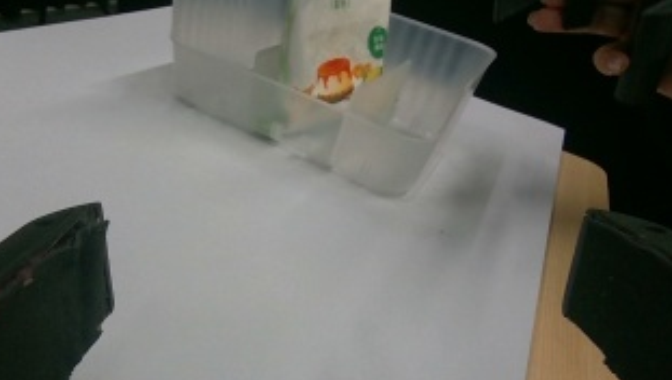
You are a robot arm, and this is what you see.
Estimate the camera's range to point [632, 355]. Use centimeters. 7.0 centimeters
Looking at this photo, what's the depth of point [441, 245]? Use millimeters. 308 millimeters
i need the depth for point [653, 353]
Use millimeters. 67 millimeters
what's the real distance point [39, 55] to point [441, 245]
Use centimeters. 37.1 centimeters
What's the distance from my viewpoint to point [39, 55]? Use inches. 15.4 inches
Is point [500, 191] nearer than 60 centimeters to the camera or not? Yep
